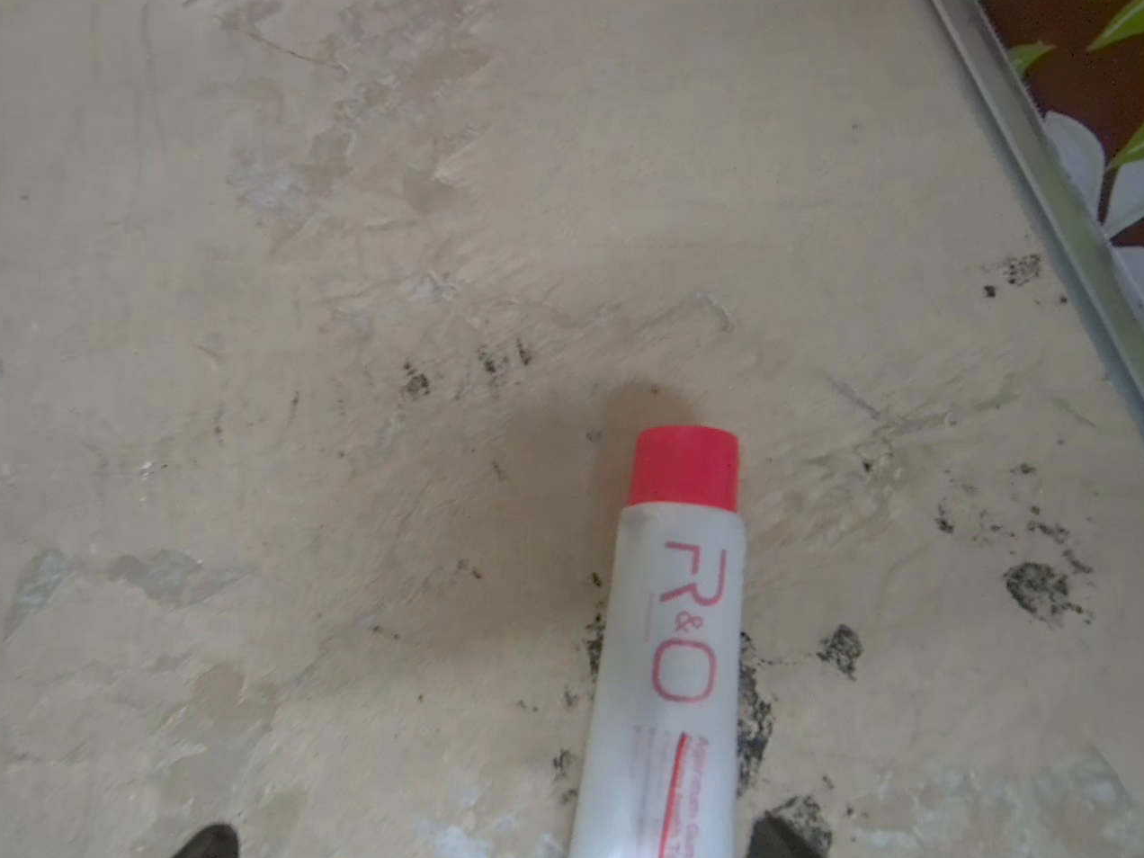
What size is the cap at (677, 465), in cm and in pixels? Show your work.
Real size: about 2.5 cm
Opposite edges: (634, 463), (737, 470)
Size in the image = sqrt((737 - 634)^2 + (470 - 463)^2) = 103 px
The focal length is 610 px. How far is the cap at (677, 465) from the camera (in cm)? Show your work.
Depth = focal length * real size / size in the image = 610 * 2.5 / 103 = 14.8 cm
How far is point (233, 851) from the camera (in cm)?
8.6
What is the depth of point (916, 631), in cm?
17.1
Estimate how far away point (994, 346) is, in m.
0.187
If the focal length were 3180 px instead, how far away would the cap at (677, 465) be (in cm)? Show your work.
Depth = focal length * real size / size in the image = 3180 * 2.5 / 103 = 77.2 cm
